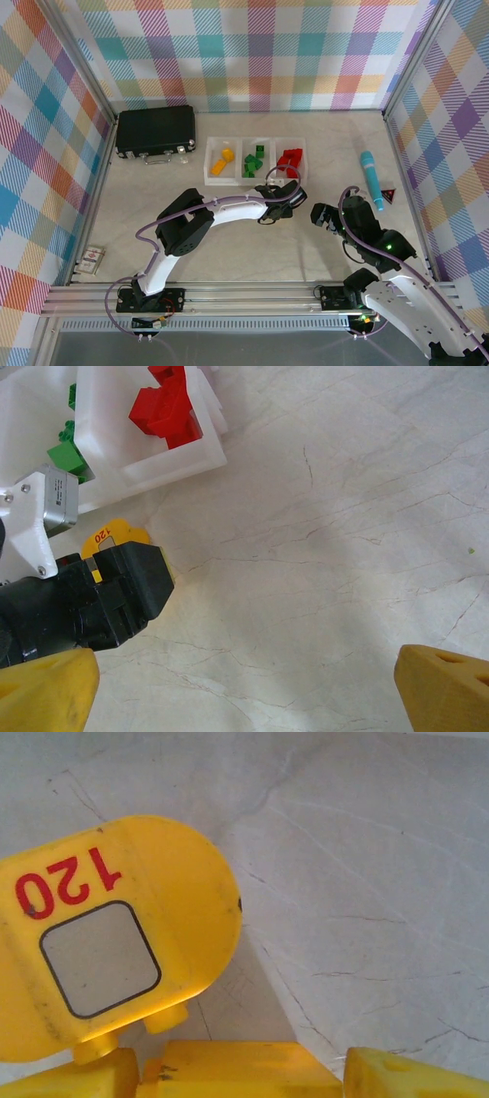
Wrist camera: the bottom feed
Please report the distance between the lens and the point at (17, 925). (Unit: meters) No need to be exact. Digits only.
0.07

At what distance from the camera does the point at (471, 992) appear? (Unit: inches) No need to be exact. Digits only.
5

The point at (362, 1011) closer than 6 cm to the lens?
no

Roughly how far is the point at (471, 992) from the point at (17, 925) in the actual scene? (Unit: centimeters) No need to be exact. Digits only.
13

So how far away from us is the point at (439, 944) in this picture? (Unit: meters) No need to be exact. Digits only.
0.12

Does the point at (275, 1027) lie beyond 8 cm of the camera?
yes

